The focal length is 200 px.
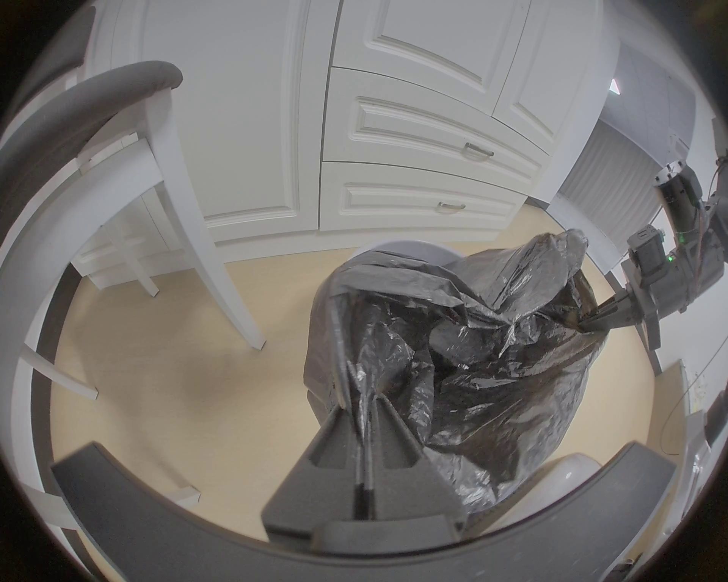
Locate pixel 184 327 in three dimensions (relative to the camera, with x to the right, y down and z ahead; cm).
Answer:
(-42.0, 8.3, 35.7)

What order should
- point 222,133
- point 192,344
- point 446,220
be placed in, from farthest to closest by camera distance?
point 446,220 → point 192,344 → point 222,133

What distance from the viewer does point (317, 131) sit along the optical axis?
0.995 ft

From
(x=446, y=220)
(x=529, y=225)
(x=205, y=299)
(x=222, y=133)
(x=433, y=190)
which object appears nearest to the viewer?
(x=222, y=133)

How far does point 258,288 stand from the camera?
460 mm

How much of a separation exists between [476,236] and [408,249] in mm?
638

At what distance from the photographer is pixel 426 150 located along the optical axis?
39.1 cm

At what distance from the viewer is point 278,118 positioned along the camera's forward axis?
260mm

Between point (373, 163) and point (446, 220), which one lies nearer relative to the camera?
point (373, 163)

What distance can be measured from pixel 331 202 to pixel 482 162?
0.441m

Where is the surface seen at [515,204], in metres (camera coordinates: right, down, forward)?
(0.608, -0.353, 0.622)

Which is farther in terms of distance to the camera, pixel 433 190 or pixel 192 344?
pixel 433 190

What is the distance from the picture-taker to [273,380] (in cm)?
34.0

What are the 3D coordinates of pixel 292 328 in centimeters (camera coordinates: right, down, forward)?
(-15.6, 7.9, 41.4)

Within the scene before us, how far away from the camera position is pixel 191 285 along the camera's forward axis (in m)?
0.425

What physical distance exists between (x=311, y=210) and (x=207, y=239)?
312 millimetres

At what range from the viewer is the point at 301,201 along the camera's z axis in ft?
1.370

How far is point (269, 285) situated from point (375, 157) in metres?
0.396

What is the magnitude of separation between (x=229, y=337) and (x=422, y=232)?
2.065 feet

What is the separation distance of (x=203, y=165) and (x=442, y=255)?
0.469m

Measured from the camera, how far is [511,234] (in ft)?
3.055

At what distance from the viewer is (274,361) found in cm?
36.3

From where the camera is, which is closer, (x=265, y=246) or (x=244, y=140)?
(x=244, y=140)
